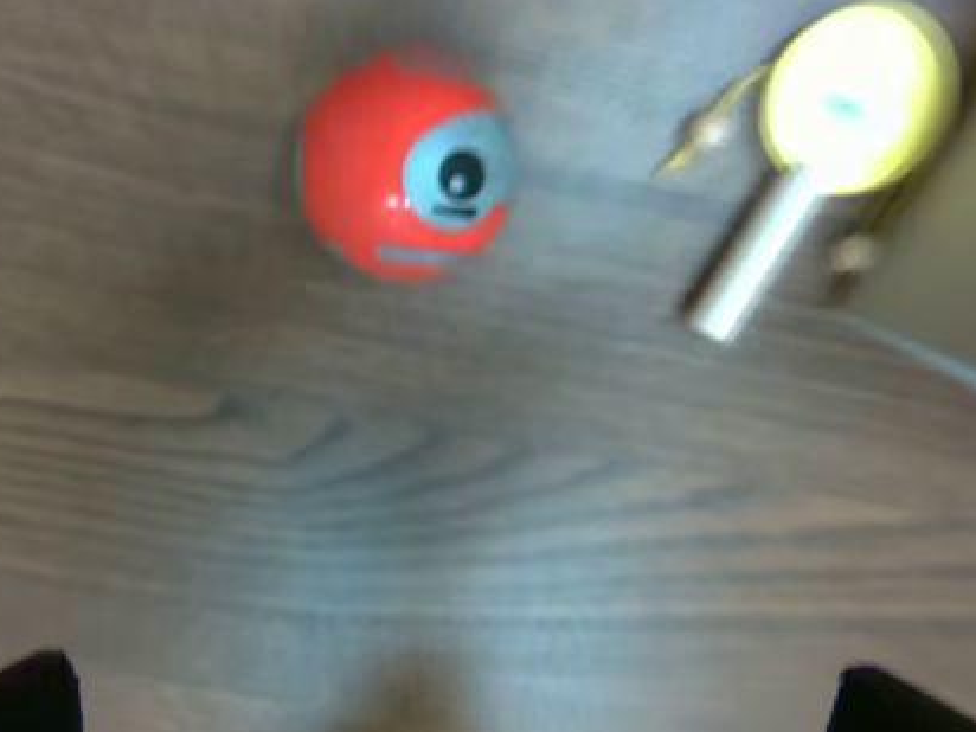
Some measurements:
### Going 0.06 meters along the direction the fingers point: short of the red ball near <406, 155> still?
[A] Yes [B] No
[A] Yes

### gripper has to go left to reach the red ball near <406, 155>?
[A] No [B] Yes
[B] Yes

